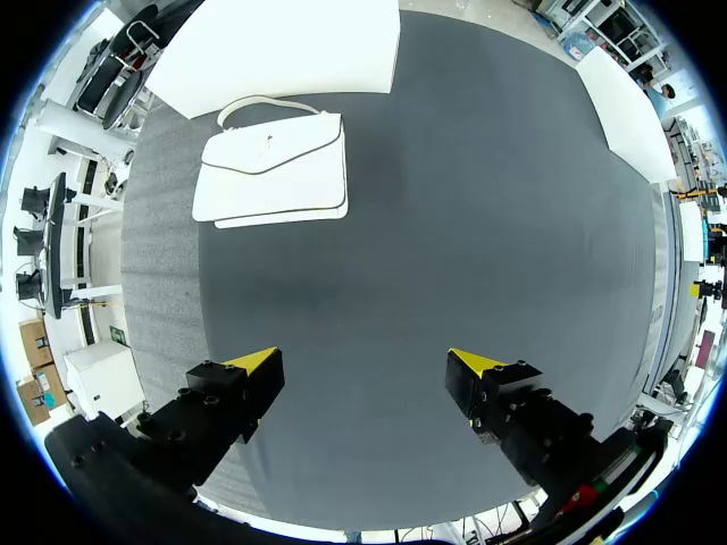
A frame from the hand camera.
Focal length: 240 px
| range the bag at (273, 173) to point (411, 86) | 26.9 centimeters |
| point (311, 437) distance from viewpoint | 33.0 centimeters |
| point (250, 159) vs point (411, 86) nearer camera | Point (250, 159) |
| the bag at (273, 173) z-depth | 24.8 centimeters |
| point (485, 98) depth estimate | 30.4 centimeters |
